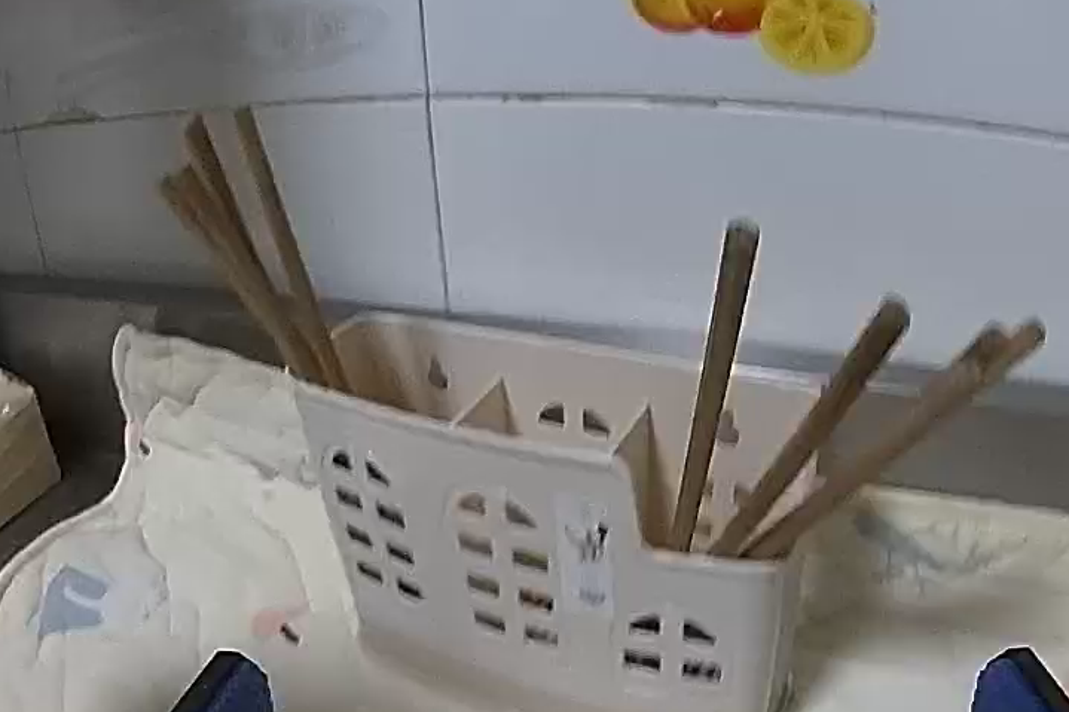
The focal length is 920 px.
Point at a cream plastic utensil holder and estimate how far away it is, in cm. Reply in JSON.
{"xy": [498, 474], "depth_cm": 30.0}
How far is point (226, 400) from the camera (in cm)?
46.2
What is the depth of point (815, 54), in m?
0.340
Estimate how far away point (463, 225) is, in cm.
42.9
